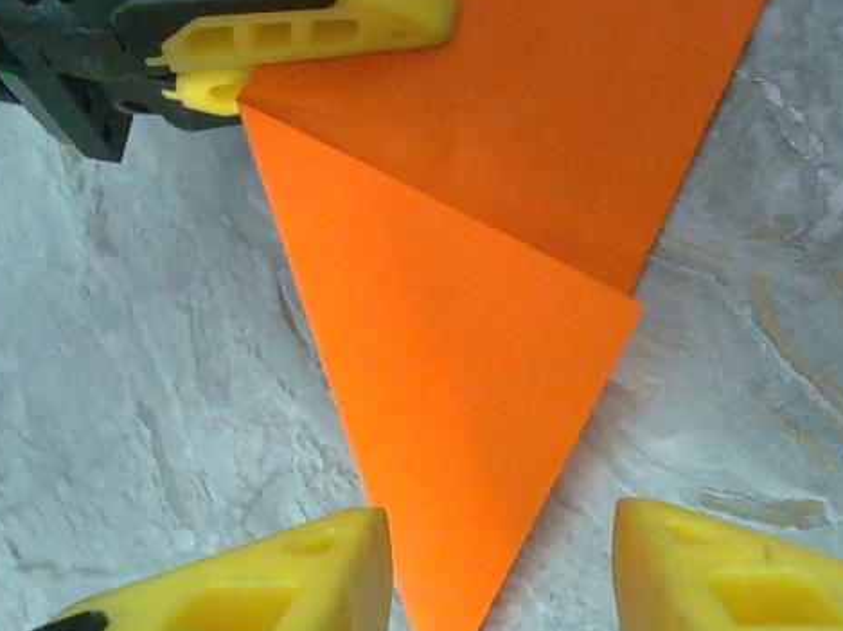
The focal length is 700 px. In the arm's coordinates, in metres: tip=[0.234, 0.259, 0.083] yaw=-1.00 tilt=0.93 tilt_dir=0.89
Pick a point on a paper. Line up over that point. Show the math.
Paper: at (470, 191)
Spot straight below the gripper: (623, 555)
Gap right in the image ≈ -0.020 m
Gap up in the image ≈ 0.075 m
Image right, in the arm's axes = (cos(yaw), sin(yaw)) = (cos(-1.00), sin(-1.00)) = (0.540, -0.841)
Image up, in the arm's axes = (-sin(yaw), cos(yaw)) = (0.841, 0.540)
Move = gap right * image right + gap up * image up = -0.020 * (0.540, -0.841) + 0.075 * (0.841, 0.540) = (0.052, 0.057) m
Goal = tip + move = (0.234, 0.259) + (0.052, 0.057) = (0.286, 0.316) m
Length of the move = sqrt(0.052^2 + 0.057^2) = 0.077 m
Lined up before moving (within 0.02 m)? 0.077 >= 0.02, so no
